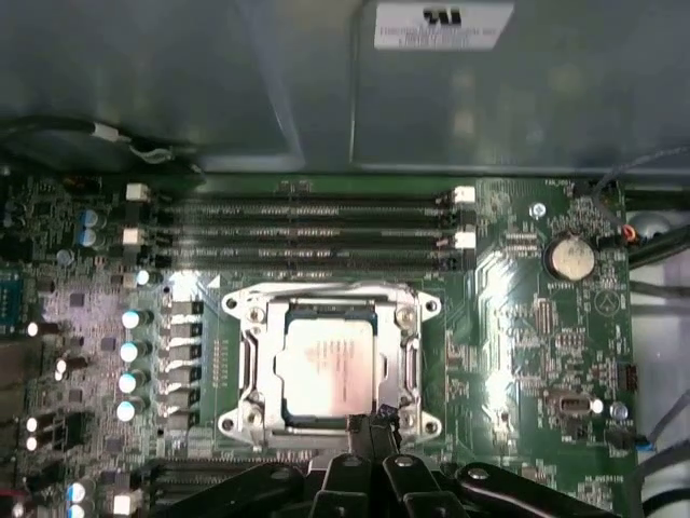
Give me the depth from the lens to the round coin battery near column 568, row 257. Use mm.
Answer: The round coin battery near column 568, row 257 sits about 201 mm away.
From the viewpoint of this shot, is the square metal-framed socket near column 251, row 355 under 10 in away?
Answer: yes
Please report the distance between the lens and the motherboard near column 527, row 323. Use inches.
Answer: 8.0 in.
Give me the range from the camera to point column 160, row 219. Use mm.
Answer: 204 mm or so.
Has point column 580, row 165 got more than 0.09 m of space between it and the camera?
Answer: yes
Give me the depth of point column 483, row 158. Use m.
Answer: 0.192 m from the camera.
